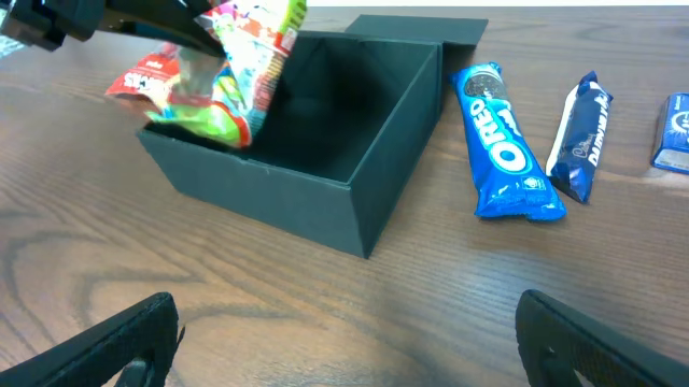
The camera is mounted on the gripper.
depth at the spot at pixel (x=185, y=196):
33.7cm
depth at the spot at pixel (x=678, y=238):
23.1cm
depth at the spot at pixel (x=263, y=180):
23.9cm
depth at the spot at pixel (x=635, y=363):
6.0cm
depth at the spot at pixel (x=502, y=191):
24.4cm
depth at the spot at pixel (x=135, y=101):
49.2cm
